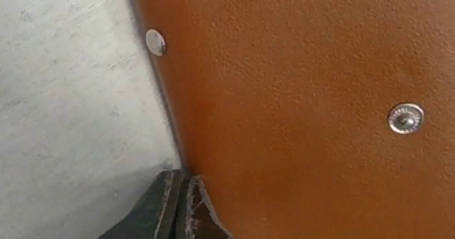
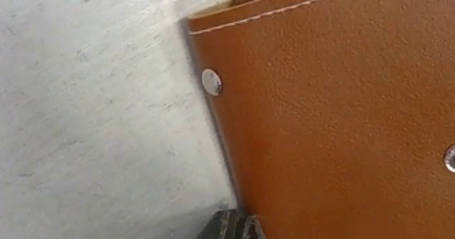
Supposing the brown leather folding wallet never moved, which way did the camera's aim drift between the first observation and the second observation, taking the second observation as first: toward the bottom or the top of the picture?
the bottom

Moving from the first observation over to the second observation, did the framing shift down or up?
up

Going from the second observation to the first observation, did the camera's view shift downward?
yes

